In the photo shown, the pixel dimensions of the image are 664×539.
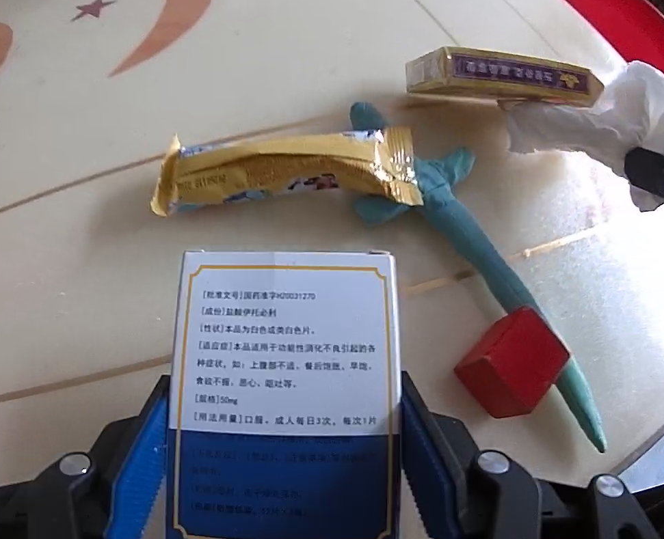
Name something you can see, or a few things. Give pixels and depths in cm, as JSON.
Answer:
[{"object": "table", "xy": [12, 249], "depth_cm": 16.2}]

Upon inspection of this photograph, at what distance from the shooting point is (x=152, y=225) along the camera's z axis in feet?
0.576

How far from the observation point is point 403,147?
0.181 metres

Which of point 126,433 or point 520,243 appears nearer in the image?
point 126,433

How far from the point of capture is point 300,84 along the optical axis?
0.724 ft

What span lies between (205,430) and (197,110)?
17.2cm

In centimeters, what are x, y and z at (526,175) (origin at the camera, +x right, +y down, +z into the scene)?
(10.9, -5.2, 21.3)

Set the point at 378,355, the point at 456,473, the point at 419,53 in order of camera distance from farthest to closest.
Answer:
the point at 419,53 → the point at 378,355 → the point at 456,473

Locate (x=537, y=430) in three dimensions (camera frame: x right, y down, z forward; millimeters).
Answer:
(91, 68, 158)

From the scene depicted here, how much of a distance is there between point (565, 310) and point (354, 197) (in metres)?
0.117

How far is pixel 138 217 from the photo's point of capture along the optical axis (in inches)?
6.94

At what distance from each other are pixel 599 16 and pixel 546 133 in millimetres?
466

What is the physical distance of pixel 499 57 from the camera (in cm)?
16.8

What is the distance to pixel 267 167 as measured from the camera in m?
0.161

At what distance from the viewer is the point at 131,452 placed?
0.252ft

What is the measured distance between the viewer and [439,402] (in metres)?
0.159

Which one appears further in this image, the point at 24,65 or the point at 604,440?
the point at 24,65

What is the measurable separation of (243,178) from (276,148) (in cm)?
1.9
